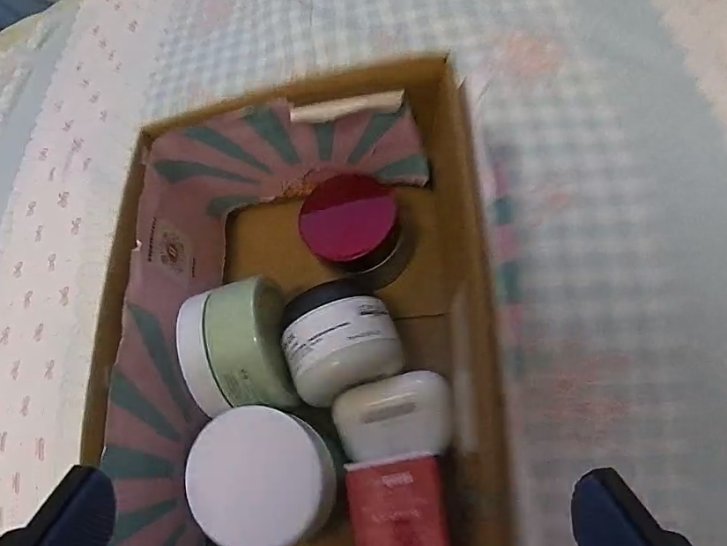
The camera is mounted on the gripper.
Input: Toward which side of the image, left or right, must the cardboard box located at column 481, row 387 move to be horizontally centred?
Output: left
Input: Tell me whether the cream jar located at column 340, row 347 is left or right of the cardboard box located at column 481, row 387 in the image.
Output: left
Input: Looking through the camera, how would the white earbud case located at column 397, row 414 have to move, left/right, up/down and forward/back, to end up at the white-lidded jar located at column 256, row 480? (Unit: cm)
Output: left 6.3, down 2.7 and back 1.6
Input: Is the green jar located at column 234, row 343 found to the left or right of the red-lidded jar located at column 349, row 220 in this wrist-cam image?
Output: left
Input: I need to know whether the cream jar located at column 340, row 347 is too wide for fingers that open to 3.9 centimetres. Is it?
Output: Yes
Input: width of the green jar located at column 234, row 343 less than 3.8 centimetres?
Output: No
